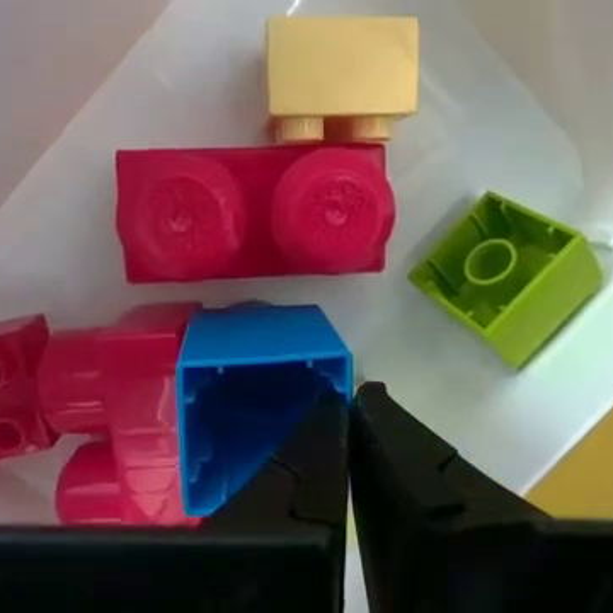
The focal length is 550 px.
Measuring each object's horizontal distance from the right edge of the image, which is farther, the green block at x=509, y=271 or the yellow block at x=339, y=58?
the yellow block

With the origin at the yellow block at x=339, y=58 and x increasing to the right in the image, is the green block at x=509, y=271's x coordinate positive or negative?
positive

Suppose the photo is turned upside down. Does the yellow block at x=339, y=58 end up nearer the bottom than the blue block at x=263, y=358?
yes

